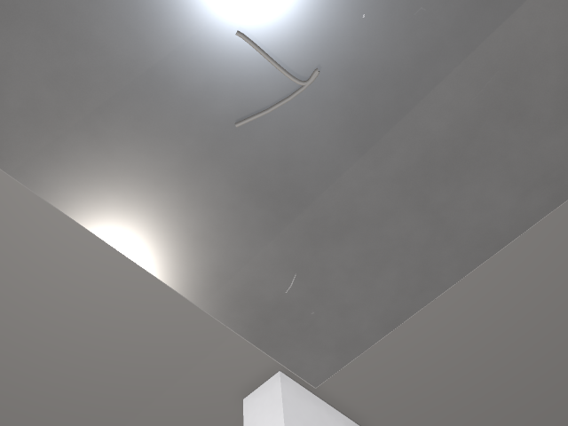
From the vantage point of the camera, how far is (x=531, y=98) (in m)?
0.382

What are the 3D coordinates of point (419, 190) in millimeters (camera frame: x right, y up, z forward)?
(101, 17, 411)

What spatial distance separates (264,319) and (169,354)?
4.121ft

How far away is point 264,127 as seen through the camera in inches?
14.90

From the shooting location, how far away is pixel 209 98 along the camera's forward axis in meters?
0.366

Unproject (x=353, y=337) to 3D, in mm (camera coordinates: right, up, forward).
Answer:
(61, -109, 478)

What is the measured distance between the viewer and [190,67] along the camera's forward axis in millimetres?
355

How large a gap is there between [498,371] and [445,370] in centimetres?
17.5

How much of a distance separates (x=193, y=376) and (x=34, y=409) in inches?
20.45

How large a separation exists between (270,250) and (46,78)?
20.0cm

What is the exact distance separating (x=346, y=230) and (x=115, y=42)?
8.36 inches

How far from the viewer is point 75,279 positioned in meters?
1.473

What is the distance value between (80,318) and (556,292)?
137.8 centimetres

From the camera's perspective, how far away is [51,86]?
35.4cm

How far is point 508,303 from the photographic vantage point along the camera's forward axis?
1.620 metres

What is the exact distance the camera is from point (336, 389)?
174.5 cm

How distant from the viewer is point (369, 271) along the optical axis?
0.444 meters

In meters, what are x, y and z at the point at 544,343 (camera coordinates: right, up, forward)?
(0.806, -0.405, 1.710)
